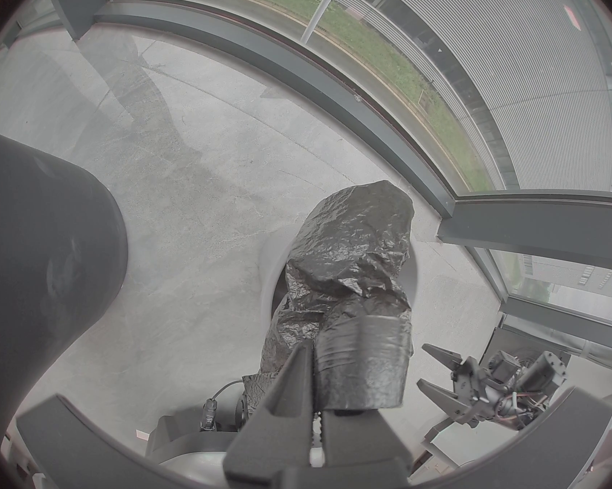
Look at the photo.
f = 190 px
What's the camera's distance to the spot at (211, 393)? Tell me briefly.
In this image, the depth of the spot at (211, 393) is roughly 393 mm.

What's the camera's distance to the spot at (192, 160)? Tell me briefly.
In this image, the depth of the spot at (192, 160) is roughly 325 mm.

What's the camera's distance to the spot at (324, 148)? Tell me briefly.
In this image, the depth of the spot at (324, 148) is roughly 414 mm.

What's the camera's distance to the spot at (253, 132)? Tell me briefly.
In this image, the depth of the spot at (253, 132) is roughly 357 mm.

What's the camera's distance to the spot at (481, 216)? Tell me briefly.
In this image, the depth of the spot at (481, 216) is roughly 456 mm.

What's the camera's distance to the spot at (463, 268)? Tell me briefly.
In this image, the depth of the spot at (463, 268) is roughly 704 mm.

